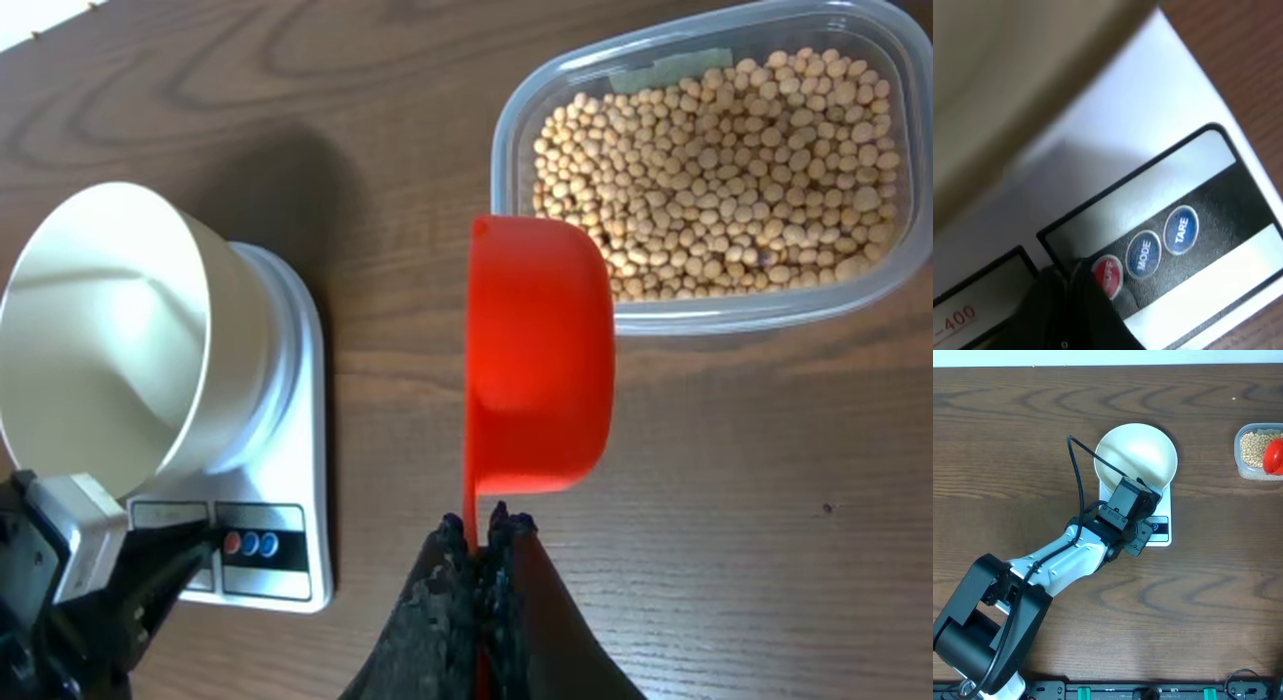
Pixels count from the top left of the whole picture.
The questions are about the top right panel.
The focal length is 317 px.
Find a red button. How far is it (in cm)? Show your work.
Position in the image: (1108, 277)
Edge pixels: (1102, 258), (1118, 291)
Size in pixels = sqrt((1118 - 1102)^2 + (291 - 258)^2) = 37 px
Physical size ≈ 1.2 cm
Depth = focal length * physical size / size in pixels = 317 * 1.2 / 37 = 10.3 cm
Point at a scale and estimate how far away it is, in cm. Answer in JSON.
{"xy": [1144, 93], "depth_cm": 9.9}
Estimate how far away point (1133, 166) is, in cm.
9.8
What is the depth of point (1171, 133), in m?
0.099
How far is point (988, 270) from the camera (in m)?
0.096
